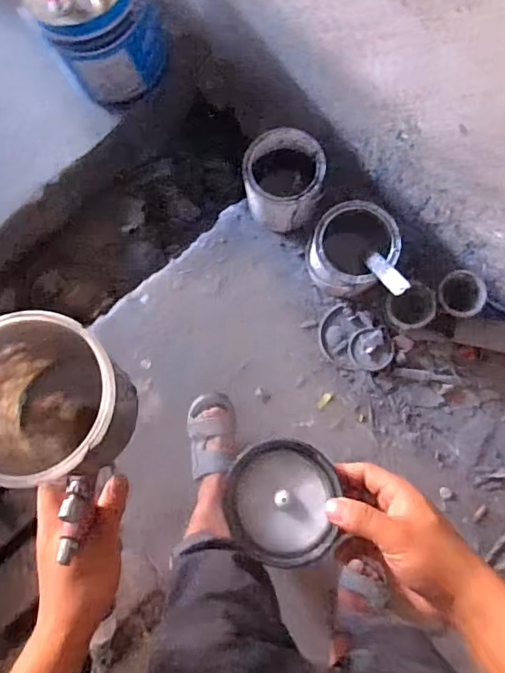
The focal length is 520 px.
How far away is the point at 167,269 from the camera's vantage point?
4.373 ft

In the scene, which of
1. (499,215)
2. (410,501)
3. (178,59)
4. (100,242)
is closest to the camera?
(410,501)

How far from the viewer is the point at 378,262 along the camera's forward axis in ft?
3.51

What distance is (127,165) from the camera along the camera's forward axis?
151.6cm

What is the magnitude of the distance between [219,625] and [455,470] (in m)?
0.79

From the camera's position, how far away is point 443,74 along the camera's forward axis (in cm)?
75.1

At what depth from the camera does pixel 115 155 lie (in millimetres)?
1490

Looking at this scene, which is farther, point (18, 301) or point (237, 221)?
point (18, 301)

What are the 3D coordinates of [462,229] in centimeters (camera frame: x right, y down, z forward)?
(42.5, -21.9, 107.3)

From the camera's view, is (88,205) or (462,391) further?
(88,205)

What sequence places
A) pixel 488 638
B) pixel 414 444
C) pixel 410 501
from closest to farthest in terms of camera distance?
pixel 488 638 < pixel 410 501 < pixel 414 444

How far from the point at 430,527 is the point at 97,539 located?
0.865ft

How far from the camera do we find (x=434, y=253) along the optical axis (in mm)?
1211

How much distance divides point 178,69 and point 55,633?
1403 mm

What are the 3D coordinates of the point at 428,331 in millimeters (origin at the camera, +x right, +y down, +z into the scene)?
(402, -16, 1228)

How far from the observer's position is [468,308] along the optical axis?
1123 mm

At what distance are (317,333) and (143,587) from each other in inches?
27.66

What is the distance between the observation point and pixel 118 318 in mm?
1261

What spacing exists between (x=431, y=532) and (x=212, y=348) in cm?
89.1

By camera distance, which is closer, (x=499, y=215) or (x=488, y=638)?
(x=488, y=638)

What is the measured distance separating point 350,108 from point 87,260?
2.940 feet

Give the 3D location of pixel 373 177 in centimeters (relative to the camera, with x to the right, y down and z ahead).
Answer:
(27.4, -36.4, 118.4)

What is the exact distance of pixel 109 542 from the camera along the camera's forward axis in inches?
17.79
